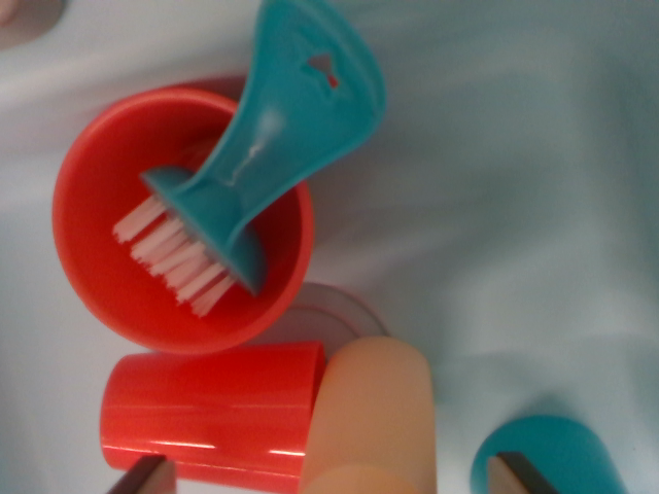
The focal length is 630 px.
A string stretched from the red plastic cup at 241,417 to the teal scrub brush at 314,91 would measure 0.080 m.
